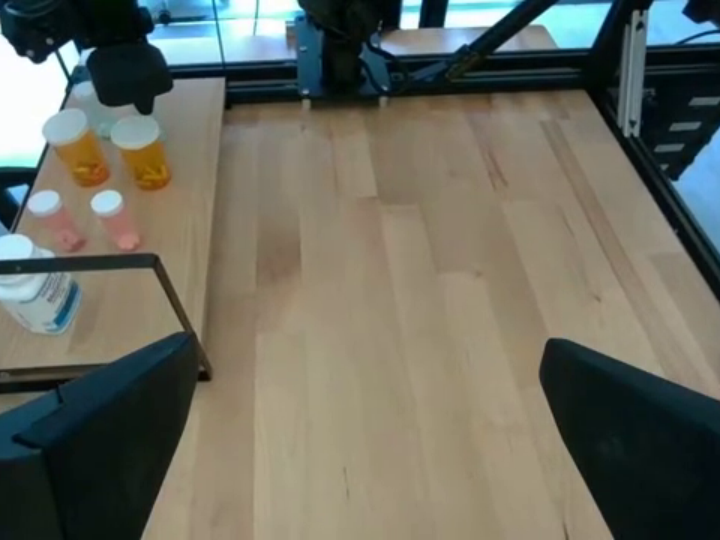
[request] How far away from the viewer does the larger white labelled bottle @ [30, 285] sit in cm? Answer in JSON.
[reply] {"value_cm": 35.3}
[request] What's the distance from my viewpoint to point [669, 305] in cm? Answer in JSON.
[reply] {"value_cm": 51.1}
[request] Work out how far point [425, 402] is from the camera's viewpoint. Measure in cm. Answer in JSON.
[reply] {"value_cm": 43.4}
[request] What is the depth value of point [504, 216] in cm? Answer in JSON.
[reply] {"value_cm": 56.8}
[request] what is distance of point [60, 149] to the camera
Measure in cm. Answer in JSON.
[reply] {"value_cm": 45.6}
[request] Distance to point [534, 86] exceeds distance to point [219, 339] by how much in cm? Answer in JSON.
[reply] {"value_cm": 25.5}
[request] Report the depth value at point [680, 437]. Measure in cm. Answer in JSON.
[reply] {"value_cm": 7.2}
